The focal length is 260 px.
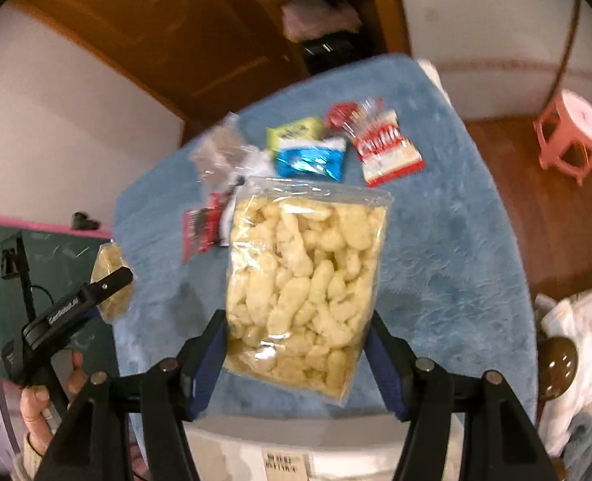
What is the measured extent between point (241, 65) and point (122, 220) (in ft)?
3.851

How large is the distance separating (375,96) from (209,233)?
0.285 metres

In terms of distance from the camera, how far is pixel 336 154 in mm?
272

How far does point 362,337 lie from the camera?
100 millimetres

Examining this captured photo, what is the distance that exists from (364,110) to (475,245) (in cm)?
18.9

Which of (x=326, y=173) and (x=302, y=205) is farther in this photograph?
(x=326, y=173)

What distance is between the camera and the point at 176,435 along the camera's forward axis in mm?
45

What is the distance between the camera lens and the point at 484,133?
0.799 m

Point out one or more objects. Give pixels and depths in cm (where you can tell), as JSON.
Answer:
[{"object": "tabletop", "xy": [453, 252], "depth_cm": 21.3}, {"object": "pink stool", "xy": [571, 136]}, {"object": "blue packet", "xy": [309, 161], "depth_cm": 28.1}]

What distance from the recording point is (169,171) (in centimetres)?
42.0

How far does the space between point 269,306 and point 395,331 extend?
170 millimetres

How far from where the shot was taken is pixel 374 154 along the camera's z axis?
10.13 inches

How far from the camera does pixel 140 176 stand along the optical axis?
1.113 metres

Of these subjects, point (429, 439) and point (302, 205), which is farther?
point (302, 205)

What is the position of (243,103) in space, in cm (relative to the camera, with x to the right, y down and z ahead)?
(-33.5, -89.2, 145.0)

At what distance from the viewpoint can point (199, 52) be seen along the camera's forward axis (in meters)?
1.016

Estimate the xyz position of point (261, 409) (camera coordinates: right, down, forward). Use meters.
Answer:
(-0.041, 0.200, 0.251)
